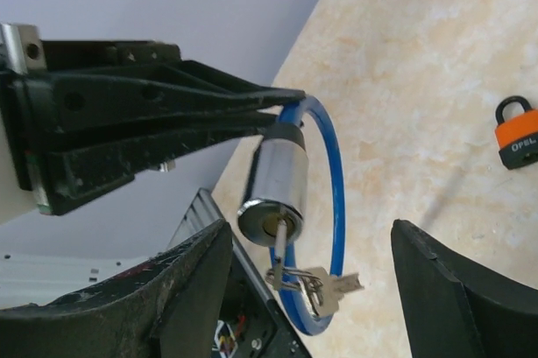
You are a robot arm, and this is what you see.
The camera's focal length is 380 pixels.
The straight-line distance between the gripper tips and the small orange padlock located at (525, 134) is 26.5 cm.
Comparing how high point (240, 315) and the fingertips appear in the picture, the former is lower.
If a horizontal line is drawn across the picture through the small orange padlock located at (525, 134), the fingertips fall below it.
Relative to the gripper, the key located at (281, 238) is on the left.
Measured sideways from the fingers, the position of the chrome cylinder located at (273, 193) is 1.4 cm left.
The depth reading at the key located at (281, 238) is 13.3 cm.
